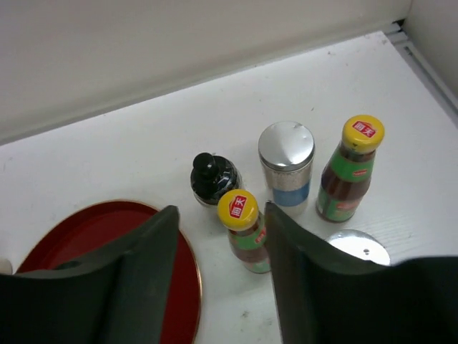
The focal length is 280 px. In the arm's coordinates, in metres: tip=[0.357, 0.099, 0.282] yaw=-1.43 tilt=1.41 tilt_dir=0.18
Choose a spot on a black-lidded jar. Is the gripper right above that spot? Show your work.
Black-lidded jar: at (215, 175)
Going straight down, the gripper lands at: (271, 287)
Gap right in the picture ~ -0.042 m
Gap up in the picture ~ 0.103 m
Picture right, in the arm's axes = (cos(yaw), sin(yaw)) = (cos(-1.43), sin(-1.43)) = (0.140, -0.990)
Picture up, in the arm's axes = (-sin(yaw), cos(yaw)) = (0.990, 0.140)
Move = gap right * picture right + gap up * picture up = -0.042 * (0.140, -0.990) + 0.103 * (0.990, 0.140) = (0.096, 0.056) m
Target = tip + move = (0.357, 0.099) + (0.096, 0.056) = (0.453, 0.155) m
Length of the move = sqrt(0.096**2 + 0.056**2) = 0.111 m
Lined up (within 0.02 m)? 0.111 >= 0.02, so no
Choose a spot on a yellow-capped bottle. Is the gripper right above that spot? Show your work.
Yellow-capped bottle: at (346, 177)
Going straight down, the gripper lands at: (271, 287)
Gap right in the picture ~ 0.094 m
Gap up in the picture ~ 0.079 m
Picture right, in the arm's axes = (cos(yaw), sin(yaw)) = (cos(-1.43), sin(-1.43)) = (0.140, -0.990)
Picture up, in the arm's axes = (-sin(yaw), cos(yaw)) = (0.990, 0.140)
Move = gap right * picture right + gap up * picture up = 0.094 * (0.140, -0.990) + 0.079 * (0.990, 0.140) = (0.091, -0.082) m
Target = tip + move = (0.357, 0.099) + (0.091, -0.082) = (0.448, 0.017) m
Length of the move = sqrt(0.091**2 + (-0.082)**2) = 0.122 m
Lined up (within 0.02 m)? 0.122 >= 0.02, so no
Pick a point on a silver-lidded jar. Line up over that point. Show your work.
Silver-lidded jar: at (287, 142)
Going straight down, the gripper lands at: (271, 287)
Gap right in the picture ~ 0.041 m
Gap up in the picture ~ 0.114 m
Picture right, in the arm's axes = (cos(yaw), sin(yaw)) = (cos(-1.43), sin(-1.43)) = (0.140, -0.990)
Picture up, in the arm's axes = (-sin(yaw), cos(yaw)) = (0.990, 0.140)
Move = gap right * picture right + gap up * picture up = 0.041 * (0.140, -0.990) + 0.114 * (0.990, 0.140) = (0.119, -0.025) m
Target = tip + move = (0.357, 0.099) + (0.119, -0.025) = (0.476, 0.074) m
Length of the move = sqrt(0.119**2 + (-0.025)**2) = 0.122 m
Lined up already (within 0.02 m)? 0.122 >= 0.02, so no
